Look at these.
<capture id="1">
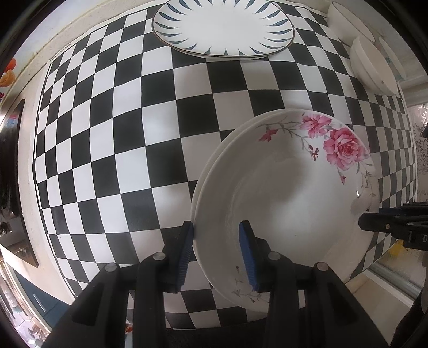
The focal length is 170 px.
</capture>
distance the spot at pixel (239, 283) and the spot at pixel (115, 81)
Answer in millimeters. 259 mm
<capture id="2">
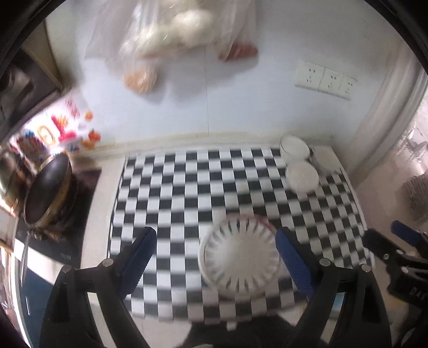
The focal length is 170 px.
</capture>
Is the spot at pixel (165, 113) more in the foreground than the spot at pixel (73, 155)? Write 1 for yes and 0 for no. 1
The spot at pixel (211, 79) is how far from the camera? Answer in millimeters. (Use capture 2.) 401 mm
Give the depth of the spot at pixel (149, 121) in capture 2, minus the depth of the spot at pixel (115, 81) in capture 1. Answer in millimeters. 362 mm
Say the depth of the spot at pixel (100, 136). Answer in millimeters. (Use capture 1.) 151 mm
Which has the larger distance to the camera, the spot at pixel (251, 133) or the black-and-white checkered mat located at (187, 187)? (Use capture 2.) the spot at pixel (251, 133)
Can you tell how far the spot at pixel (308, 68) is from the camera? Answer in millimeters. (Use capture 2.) 349 mm
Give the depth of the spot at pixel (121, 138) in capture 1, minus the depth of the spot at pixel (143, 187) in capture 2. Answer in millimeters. -354 mm
